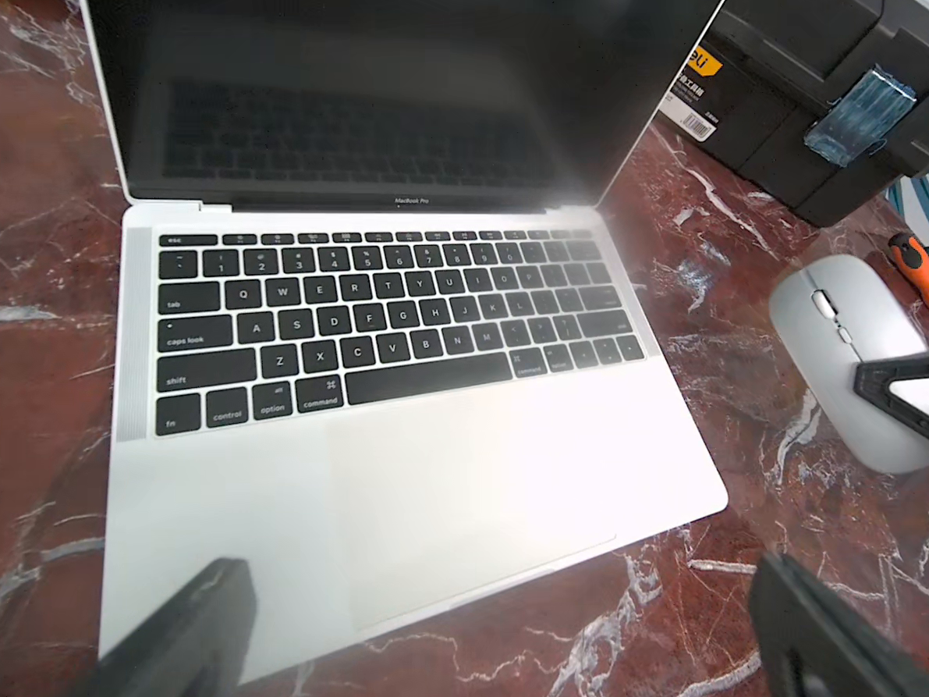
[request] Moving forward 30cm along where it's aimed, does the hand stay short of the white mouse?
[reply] no
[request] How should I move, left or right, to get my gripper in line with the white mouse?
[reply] right
